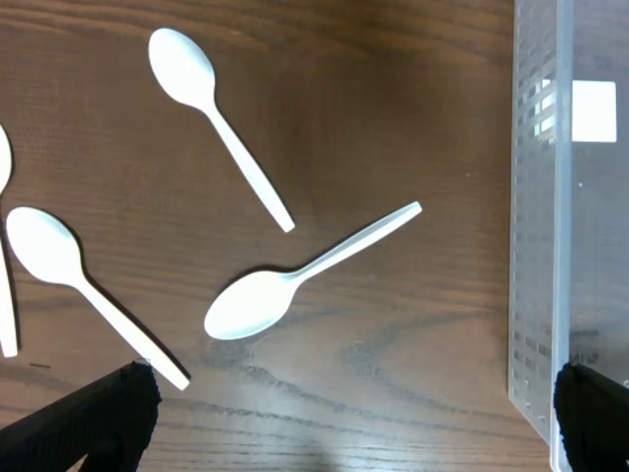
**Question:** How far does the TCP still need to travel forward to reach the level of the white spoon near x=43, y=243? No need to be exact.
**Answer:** 19 cm.

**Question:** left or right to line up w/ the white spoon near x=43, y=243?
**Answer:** Left.

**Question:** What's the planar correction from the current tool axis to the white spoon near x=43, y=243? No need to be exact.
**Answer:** Left by 21 cm, then down by 6 cm.

